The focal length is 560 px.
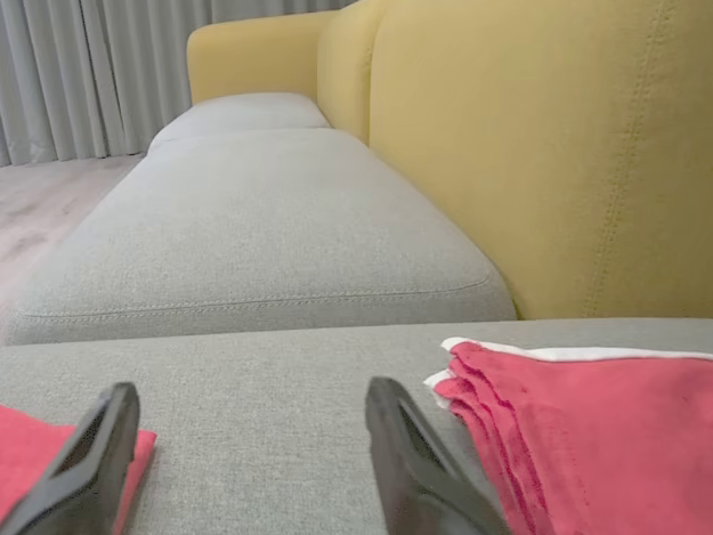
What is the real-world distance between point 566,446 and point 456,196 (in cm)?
66.3

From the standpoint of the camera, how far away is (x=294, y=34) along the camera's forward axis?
8.834 ft

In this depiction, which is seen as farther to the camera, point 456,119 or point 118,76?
point 118,76

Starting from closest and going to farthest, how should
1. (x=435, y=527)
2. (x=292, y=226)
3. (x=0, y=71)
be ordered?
(x=435, y=527), (x=292, y=226), (x=0, y=71)

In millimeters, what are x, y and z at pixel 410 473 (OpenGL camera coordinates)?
(8, -30, -83)

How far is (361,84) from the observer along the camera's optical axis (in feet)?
5.365

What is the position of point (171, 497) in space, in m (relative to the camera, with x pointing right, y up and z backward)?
(-0.079, -0.099, -0.225)

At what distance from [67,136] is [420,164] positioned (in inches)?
121.41

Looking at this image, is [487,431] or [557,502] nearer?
[557,502]

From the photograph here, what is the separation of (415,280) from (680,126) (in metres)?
0.243

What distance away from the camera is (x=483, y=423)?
0.748 feet

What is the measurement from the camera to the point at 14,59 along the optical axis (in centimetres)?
321.0

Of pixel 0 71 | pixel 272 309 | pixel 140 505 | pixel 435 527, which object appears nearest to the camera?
pixel 435 527

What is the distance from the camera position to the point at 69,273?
58.5cm

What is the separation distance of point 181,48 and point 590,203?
130.96 inches

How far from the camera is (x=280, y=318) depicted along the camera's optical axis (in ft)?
1.827

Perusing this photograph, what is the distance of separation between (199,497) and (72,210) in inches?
91.42

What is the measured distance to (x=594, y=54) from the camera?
55.3 cm

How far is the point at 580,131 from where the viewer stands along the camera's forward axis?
1.866ft

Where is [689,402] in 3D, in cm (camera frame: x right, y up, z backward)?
(14.5, -6.1, -27.1)

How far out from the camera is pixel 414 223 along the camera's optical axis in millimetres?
729

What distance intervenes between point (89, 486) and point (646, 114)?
54.3cm

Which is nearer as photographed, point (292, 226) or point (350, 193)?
point (292, 226)
